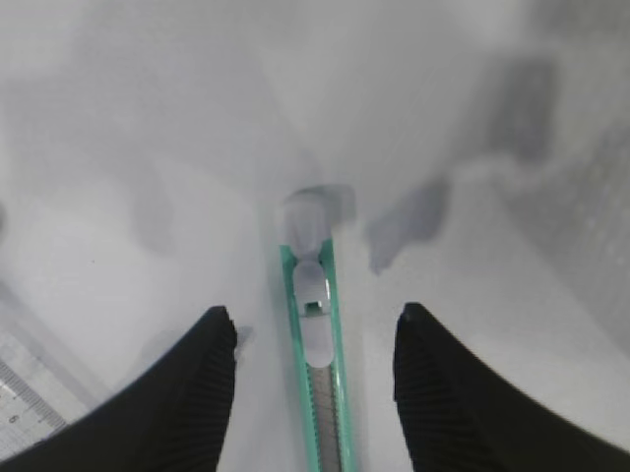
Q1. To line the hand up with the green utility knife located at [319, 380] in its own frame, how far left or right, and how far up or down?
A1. right: 0.2 cm; down: 3.4 cm

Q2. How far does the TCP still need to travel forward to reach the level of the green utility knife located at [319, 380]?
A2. 1.5 cm

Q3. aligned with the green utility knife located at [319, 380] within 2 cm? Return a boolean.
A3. false

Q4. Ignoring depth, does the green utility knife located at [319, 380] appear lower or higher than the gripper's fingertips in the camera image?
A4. lower

